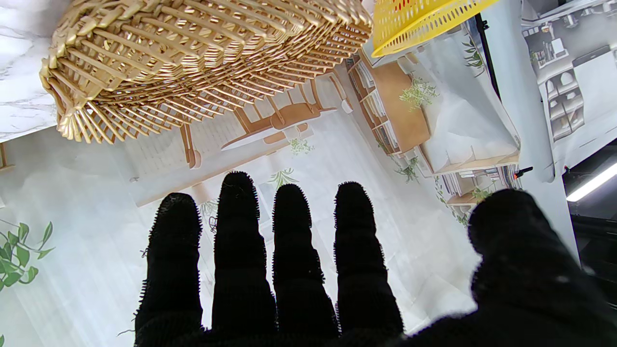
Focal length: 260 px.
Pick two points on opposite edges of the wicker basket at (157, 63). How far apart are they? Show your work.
Physical size ≈ 29.2 cm
Opposite edges: (40, 71), (325, 71)
Size in pixels = 325 − 40 = 285 px
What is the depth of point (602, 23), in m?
2.207
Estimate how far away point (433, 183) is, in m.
1.072
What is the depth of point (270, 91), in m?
0.391
